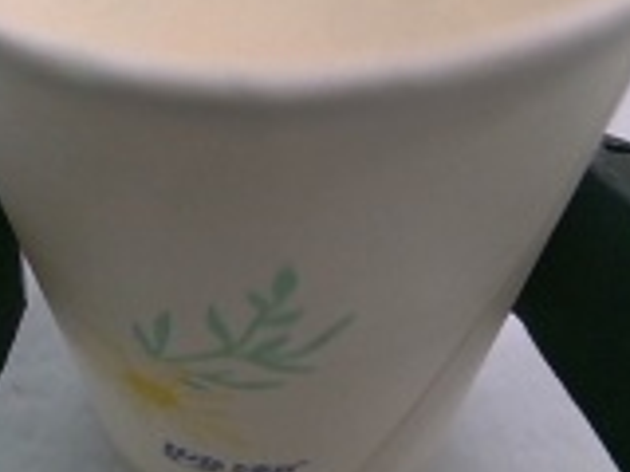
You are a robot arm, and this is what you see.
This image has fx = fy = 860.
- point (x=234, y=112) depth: 48 mm
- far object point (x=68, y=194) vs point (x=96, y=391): point (x=96, y=391)
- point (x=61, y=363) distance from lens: 123 mm
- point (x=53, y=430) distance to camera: 119 mm
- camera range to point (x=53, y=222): 64 mm
